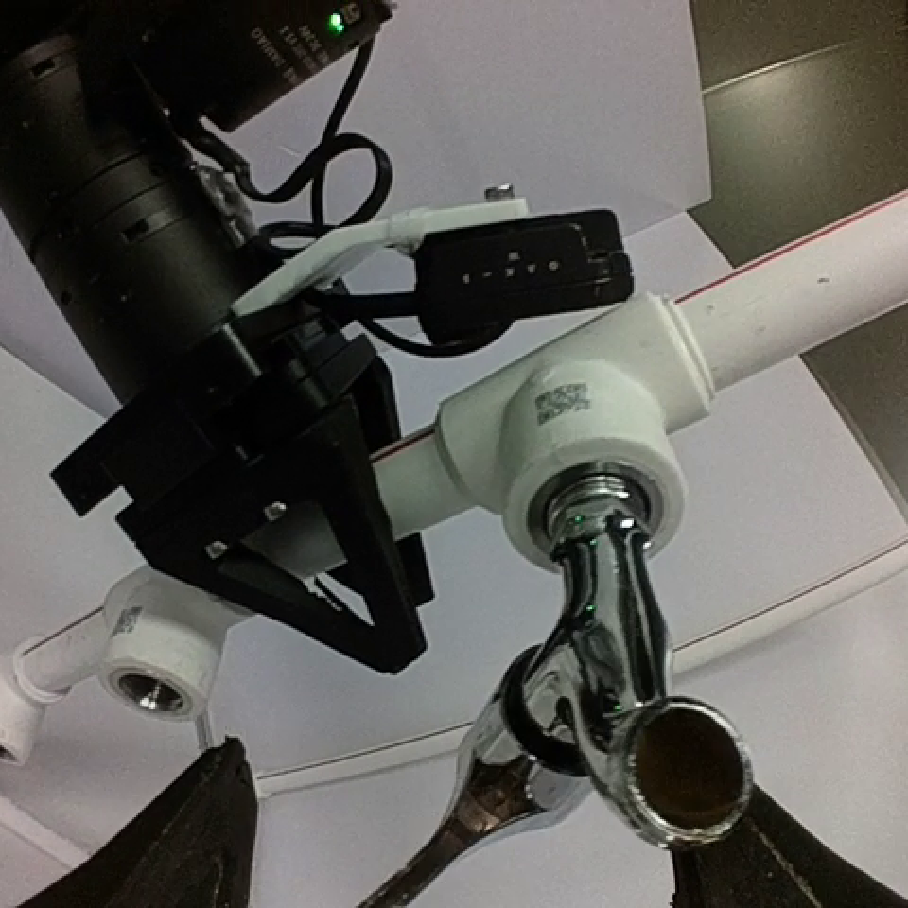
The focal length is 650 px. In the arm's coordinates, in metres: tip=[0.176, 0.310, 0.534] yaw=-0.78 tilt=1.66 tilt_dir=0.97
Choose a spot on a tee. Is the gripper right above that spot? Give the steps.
Tee: at (593, 426)
Spot straight below the gripper: (469, 780)
Offset right in the image ~ -0.030 m, after correcting for the viewing angle (in raw pixels, the point is right of the landing spot)
Offset up in the image ~ 0.043 m
Image right, in the arm's axes = (cos(yaw), sin(yaw)) = (cos(-0.78), sin(-0.78)) = (0.711, -0.703)
Image up, in the arm's axes = (-sin(yaw), cos(yaw)) = (0.703, 0.711)
Move = offset right * image right + offset up * image up = -0.030 * (0.711, -0.703) + 0.043 * (0.703, 0.711) = (0.009, 0.052) m
Goal = tip + move = (0.176, 0.310) + (0.009, 0.052) = (0.185, 0.362) m
Distance to move = sqrt(0.009**2 + 0.052**2) = 0.053 m
Lined up (within 0.02 m)? 0.053 >= 0.02, so no
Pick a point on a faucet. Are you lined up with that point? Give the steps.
Faucet: at (619, 636)
Spot straight below the gripper: (469, 780)
Offset right in the image ~ -0.008 m, after correcting for the viewing angle (in raw pixels, the point is right of the landing spot)
Offset up in the image ~ 0.009 m
Image right, in the arm's axes = (cos(yaw), sin(yaw)) = (cos(-0.78), sin(-0.78)) = (0.711, -0.703)
Image up, in the arm's axes = (-sin(yaw), cos(yaw)) = (0.703, 0.711)
Move = offset right * image right + offset up * image up = -0.008 * (0.711, -0.703) + 0.009 * (0.703, 0.711) = (0.001, 0.012) m
Goal = tip + move = (0.176, 0.310) + (0.001, 0.012) = (0.177, 0.322) m
Distance to move = sqrt(0.001**2 + 0.012**2) = 0.012 m
Lined up (within 0.02 m)? 0.012 < 0.02, so yes
